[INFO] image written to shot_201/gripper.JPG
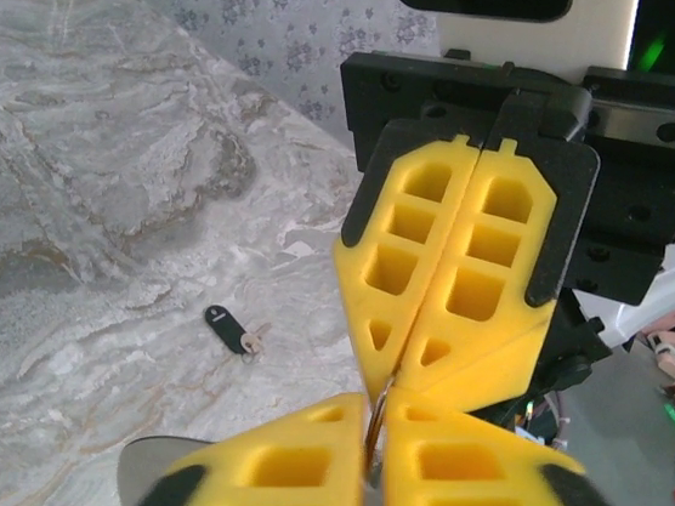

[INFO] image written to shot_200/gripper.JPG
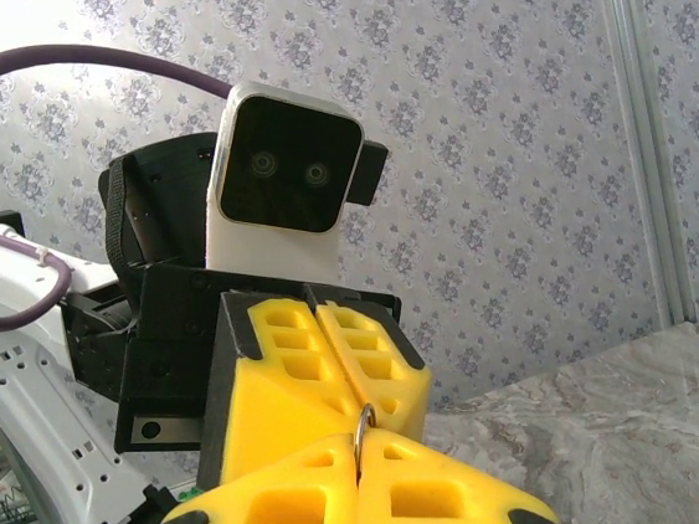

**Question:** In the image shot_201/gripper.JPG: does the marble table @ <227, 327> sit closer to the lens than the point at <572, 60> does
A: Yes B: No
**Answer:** B: No

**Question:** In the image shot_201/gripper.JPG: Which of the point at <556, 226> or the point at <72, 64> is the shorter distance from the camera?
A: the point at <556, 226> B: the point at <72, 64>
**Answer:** A: the point at <556, 226>

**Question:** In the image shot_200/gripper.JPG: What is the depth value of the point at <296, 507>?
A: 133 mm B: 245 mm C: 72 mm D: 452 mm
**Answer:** C: 72 mm

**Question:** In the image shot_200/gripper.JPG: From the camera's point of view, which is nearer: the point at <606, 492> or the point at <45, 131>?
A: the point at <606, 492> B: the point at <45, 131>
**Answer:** A: the point at <606, 492>

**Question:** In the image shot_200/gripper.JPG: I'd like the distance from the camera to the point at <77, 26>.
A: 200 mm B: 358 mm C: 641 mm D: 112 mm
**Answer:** C: 641 mm

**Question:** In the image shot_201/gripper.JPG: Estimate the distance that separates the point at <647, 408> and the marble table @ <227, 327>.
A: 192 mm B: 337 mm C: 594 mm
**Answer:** C: 594 mm

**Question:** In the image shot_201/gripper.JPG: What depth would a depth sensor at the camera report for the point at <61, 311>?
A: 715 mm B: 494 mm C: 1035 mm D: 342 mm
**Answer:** D: 342 mm

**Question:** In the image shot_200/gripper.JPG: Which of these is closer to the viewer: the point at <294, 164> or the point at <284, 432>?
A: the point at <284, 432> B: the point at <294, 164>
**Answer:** A: the point at <284, 432>

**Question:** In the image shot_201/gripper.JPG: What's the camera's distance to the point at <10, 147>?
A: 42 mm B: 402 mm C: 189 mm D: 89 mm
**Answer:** B: 402 mm

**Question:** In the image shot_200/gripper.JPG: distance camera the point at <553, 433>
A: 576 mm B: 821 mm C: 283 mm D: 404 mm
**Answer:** A: 576 mm

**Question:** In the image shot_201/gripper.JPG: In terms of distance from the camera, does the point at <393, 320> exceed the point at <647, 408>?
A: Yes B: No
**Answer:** B: No

